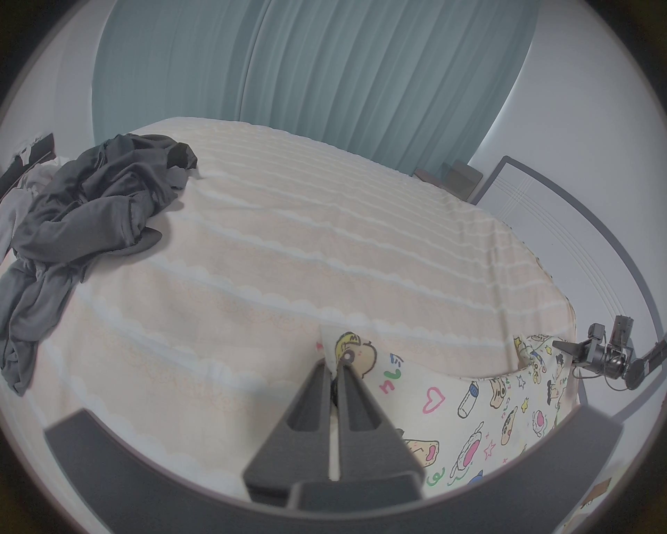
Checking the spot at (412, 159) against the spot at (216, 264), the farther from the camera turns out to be the spot at (412, 159).
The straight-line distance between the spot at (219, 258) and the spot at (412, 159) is 146.9 centimeters.
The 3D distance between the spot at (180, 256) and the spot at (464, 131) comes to 172.8 centimeters.
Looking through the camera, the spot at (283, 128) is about 98.0 centimeters away.
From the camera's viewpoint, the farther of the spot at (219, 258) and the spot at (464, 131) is the spot at (464, 131).
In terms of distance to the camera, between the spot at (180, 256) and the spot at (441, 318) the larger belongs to the spot at (441, 318).
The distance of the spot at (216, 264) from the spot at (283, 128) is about 122.6 centimeters.
